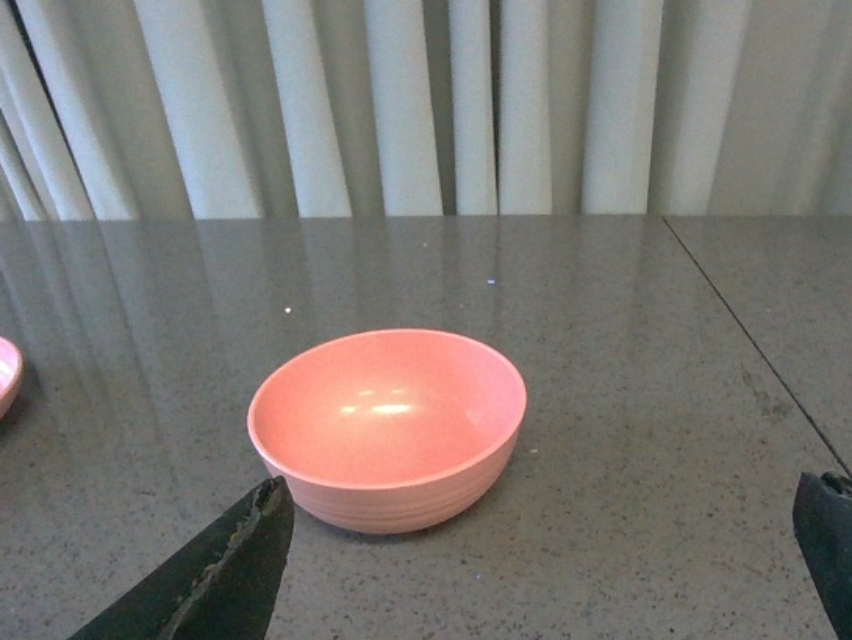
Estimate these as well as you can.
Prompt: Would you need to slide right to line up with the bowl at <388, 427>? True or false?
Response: false

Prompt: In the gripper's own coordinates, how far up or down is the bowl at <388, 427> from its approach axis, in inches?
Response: down: 6.0

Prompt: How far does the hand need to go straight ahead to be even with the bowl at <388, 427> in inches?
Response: 8.5

